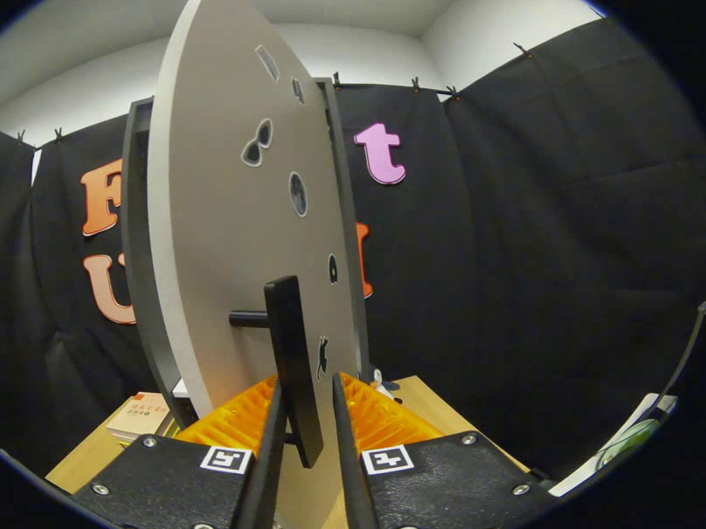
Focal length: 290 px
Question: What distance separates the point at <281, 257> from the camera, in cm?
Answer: 22.1 centimeters.

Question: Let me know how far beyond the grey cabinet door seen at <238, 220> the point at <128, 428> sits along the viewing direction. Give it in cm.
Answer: 26.7 centimeters.

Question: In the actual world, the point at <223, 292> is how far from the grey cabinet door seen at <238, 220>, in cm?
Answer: 5.3 centimeters.

